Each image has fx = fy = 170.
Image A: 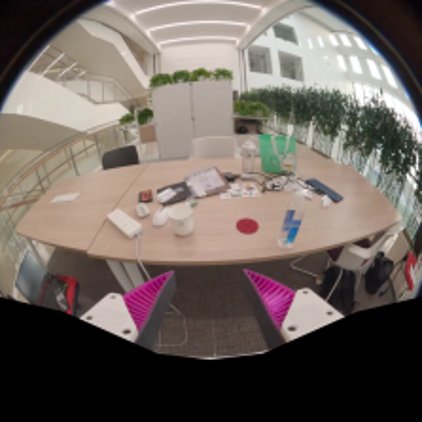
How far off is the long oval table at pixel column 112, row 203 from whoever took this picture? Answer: 84.2 cm
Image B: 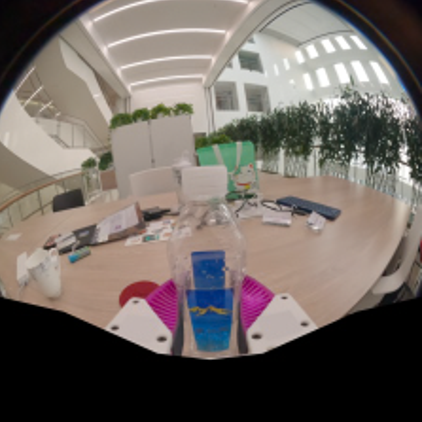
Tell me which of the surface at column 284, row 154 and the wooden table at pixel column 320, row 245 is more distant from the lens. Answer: the surface at column 284, row 154
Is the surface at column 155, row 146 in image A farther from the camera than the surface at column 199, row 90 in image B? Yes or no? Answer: no
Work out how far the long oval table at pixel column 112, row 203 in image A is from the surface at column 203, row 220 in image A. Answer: 56.8 cm
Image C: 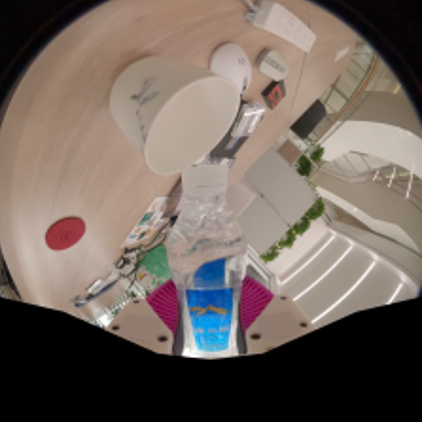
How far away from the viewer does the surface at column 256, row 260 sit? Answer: 701.3 cm
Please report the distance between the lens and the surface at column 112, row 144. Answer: 16.3 cm
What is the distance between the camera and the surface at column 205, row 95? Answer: 9.6 cm
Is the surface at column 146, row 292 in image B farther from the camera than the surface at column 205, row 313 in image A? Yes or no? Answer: no
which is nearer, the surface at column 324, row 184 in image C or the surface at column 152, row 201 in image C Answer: the surface at column 152, row 201 in image C
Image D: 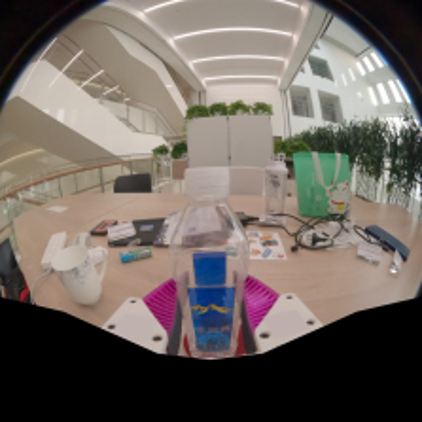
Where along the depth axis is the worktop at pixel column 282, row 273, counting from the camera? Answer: 30.5 cm
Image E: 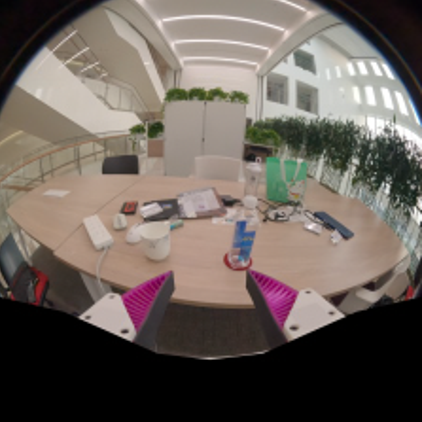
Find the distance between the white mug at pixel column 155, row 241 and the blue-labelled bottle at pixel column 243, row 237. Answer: 22.8 cm
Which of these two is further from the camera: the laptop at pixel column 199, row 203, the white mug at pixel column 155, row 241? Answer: the laptop
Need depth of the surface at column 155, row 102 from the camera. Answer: 573.5 cm
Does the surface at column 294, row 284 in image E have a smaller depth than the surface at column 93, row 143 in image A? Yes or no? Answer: yes
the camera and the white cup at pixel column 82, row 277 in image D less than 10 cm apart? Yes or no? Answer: no
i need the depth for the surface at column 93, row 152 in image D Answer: 317.4 cm
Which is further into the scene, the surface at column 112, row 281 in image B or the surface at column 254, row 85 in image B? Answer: the surface at column 254, row 85 in image B
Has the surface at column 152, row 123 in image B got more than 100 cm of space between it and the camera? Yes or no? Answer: yes
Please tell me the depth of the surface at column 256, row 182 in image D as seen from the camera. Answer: 101.8 cm
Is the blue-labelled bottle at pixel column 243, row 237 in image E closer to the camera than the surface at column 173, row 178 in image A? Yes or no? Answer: yes
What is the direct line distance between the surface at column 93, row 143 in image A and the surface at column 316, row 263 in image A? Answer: 566.7 cm
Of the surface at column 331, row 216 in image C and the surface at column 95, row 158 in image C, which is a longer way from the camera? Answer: the surface at column 331, row 216 in image C
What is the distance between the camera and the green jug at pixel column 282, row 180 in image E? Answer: 87.7 cm
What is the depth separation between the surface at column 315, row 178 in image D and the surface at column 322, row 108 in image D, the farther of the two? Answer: 391.3 cm
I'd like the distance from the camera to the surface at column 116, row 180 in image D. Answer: 157.1 cm
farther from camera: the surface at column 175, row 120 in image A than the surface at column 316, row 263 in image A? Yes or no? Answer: yes
